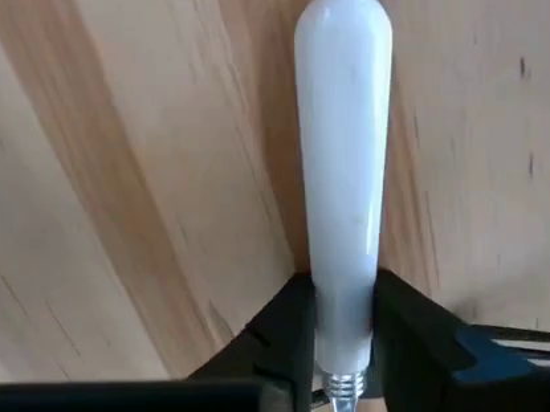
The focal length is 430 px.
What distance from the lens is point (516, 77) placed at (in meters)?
0.078

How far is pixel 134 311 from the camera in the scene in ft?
0.346

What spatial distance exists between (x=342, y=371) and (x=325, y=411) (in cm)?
2.6

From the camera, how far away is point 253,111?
83 millimetres

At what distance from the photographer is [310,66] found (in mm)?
73

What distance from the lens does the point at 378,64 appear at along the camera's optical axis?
0.072m

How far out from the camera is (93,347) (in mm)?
111

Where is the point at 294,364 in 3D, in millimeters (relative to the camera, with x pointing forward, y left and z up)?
(61, -3, -23)

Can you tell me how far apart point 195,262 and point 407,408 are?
54 mm

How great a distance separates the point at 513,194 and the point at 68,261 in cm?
9.9

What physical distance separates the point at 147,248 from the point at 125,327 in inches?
0.97

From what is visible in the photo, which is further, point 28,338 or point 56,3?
point 28,338

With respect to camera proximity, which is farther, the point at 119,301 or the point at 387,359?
the point at 119,301

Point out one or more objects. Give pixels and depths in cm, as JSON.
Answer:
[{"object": "white-handled fork", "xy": [343, 153], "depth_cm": 7.8}]

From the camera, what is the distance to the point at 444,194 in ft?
0.291

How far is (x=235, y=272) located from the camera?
0.326 ft

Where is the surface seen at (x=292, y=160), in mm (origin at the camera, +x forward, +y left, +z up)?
(87, -4, 9)
